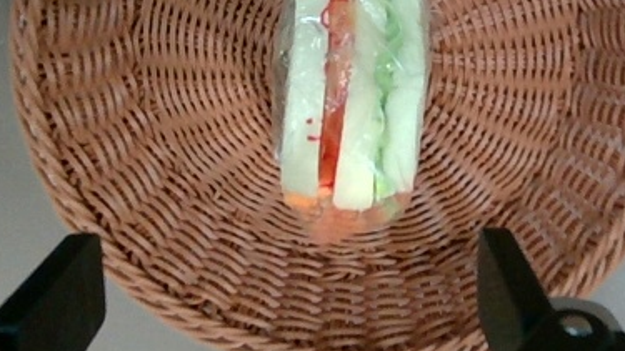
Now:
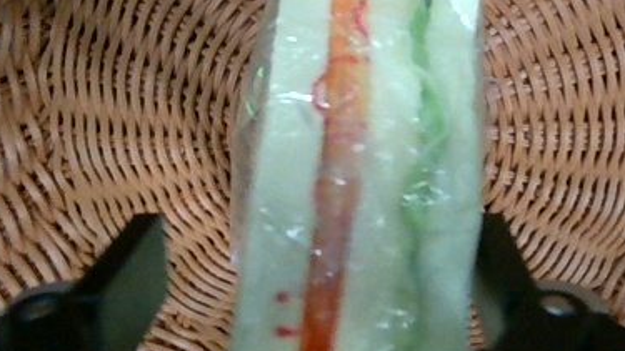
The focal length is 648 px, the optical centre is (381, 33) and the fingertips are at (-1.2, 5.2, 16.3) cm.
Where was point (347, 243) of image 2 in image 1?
[345, 94]
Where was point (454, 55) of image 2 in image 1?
out of view
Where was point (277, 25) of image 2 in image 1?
out of view
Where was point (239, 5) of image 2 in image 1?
out of view
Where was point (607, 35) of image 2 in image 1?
out of view
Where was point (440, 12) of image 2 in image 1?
out of view
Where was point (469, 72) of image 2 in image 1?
[415, 4]
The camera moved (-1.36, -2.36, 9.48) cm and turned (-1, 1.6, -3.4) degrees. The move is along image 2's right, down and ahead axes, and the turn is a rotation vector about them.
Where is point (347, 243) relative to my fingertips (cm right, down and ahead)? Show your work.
In image 1: (345, 94)
Lens distortion: small
Corrected for the turn = (345, 94) rotated by (1, -1.6, 3.4) degrees = (324, 80)
Disparity in y = 80 - 243 = -163 px
Pixels from centre = 80 - 33 = 47 px
Depth = (focal length * move down - pixels from centre * move ahead) / disparity = (648 * (-2.36) - 47 * 9.48) / (-163) = (-1529.28 - 445.56) / (-163) = -1974.84 / (-163) = 12.1 cm
Right of the camera = (x - centre x) * depth / focal length = (347 - 381) * 12.1 / 648 = -0.6 cm
Down from the camera = (y - centre y) * depth / focal length = (243 - 33) * 12.1 / 648 = 3.9 cm
From the fingertips = (right, down, depth) - fingertips = (-0.6, 3.9, 12.1) - (-1.2, 5.2, 16.3) = (0.6, -1.3, -4.2) cm
Would closing now pinch that exact spot? no
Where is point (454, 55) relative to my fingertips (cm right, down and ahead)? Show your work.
In image 1: out of view, so can't triangulate
Depth: about 15.0 cm
Right of the camera = (x - centre x) * depth / focal length = (454 - 381) * 15.0 / 648 = 1.7 cm
Down from the camera = (y - centre y) * depth / focal length = (55 - 33) * 15.0 / 648 = 0.5 cm
From the fingertips = (right, down, depth) - fingertips = (1.7, 0.5, 15.0) - (-1.2, 5.2, 16.3) = (2.9, -4.7, -1.3) cm
Would closing now pinch that exact spot? no
